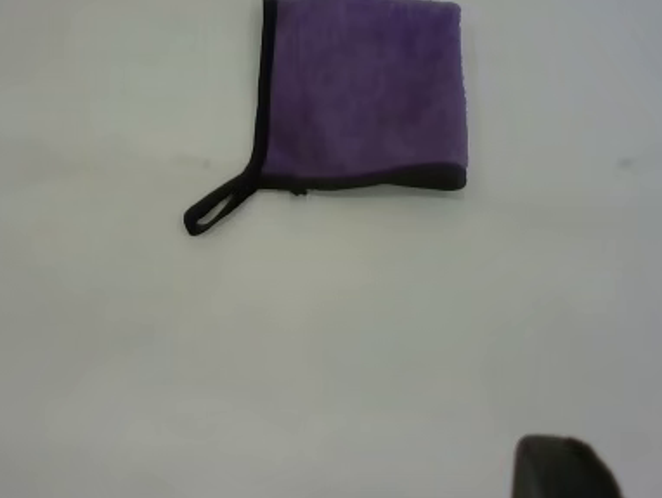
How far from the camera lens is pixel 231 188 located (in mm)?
543

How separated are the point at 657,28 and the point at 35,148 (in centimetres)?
35.8

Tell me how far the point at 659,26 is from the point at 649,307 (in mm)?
182

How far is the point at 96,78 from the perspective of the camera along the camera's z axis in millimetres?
574

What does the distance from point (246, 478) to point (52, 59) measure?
0.260 metres

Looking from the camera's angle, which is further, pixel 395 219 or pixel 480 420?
pixel 395 219

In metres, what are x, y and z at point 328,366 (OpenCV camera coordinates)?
(-0.001, 0.056, 0.506)

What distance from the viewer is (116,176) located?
54.6 centimetres

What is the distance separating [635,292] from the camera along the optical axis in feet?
1.771

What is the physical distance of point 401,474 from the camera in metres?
0.484

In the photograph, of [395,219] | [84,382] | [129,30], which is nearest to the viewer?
[84,382]

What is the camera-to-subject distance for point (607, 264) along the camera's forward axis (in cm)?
54.6

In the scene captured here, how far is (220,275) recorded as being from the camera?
1.718ft

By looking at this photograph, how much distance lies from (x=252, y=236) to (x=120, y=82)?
0.399 ft

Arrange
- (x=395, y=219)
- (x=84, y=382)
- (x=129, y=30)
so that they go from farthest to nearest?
(x=129, y=30) > (x=395, y=219) > (x=84, y=382)

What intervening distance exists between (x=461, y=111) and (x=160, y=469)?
0.241 meters

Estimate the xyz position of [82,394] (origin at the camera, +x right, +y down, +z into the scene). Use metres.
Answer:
(-0.116, 0.068, 0.488)

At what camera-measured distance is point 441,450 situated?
492 mm

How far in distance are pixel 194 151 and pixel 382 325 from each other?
0.137 metres

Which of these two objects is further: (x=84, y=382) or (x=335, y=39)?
(x=335, y=39)

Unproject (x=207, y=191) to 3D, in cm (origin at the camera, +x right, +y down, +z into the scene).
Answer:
(-6.4, -3.0, 54.6)

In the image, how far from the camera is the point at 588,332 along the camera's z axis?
52.7 centimetres

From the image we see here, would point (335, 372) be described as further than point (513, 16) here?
No
